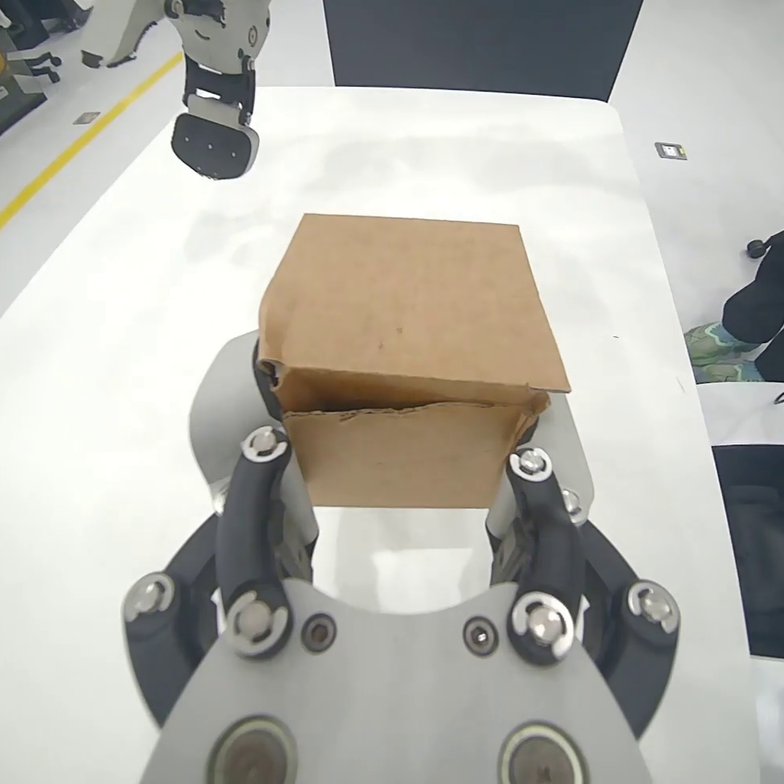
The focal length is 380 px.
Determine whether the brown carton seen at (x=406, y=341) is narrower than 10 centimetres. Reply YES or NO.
YES
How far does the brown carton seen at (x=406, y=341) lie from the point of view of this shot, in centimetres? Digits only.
10.0
